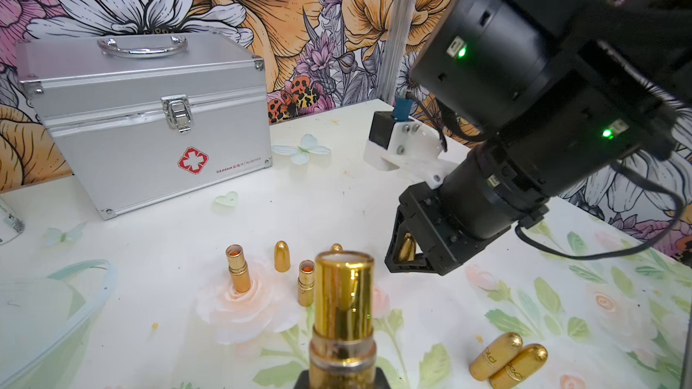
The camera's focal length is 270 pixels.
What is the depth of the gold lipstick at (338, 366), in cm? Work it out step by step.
True size ≈ 1.7 cm
Opposite edges: (309, 366), (374, 367)
Apparent size = √((374 − 309)² + (367 − 366)²) = 65 px
Depth = focal length × true size ÷ apparent size = 270 × 1.7 ÷ 65 = 7.1 cm
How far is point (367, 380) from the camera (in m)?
0.072
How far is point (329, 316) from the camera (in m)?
0.069
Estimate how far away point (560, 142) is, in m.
0.155
